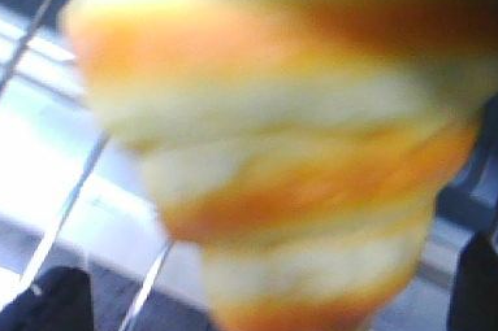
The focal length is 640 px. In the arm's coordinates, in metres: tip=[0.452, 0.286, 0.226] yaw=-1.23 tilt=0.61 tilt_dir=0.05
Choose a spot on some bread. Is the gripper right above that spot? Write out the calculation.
Bread: at (293, 125)
Going straight down, the gripper lands at: (272, 309)
Offset right in the picture ~ -0.002 m
Offset up in the picture ~ 0.028 m
Picture right, in the arm's axes = (cos(yaw), sin(yaw)) = (cos(-1.23), sin(-1.23)) = (0.334, -0.942)
Picture up, in the arm's axes = (-sin(yaw), cos(yaw)) = (0.942, 0.334)
Move = offset right * picture right + offset up * picture up = -0.002 * (0.334, -0.942) + 0.028 * (0.942, 0.334) = (0.026, 0.011) m
New position = tip + move = (0.452, 0.286) + (0.026, 0.011) = (0.478, 0.297) m
Distance to move = sqrt(0.026**2 + 0.011**2) = 0.028 m
Lined up (within 0.02 m)? 0.028 >= 0.02, so no
